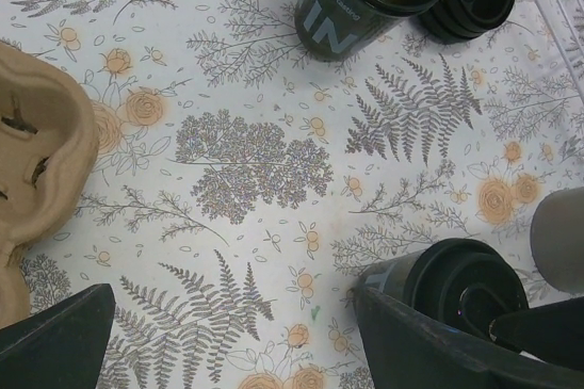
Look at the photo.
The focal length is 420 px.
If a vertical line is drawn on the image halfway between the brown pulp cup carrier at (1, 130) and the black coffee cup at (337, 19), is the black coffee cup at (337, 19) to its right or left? right
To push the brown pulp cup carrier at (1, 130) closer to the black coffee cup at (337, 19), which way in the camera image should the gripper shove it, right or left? right
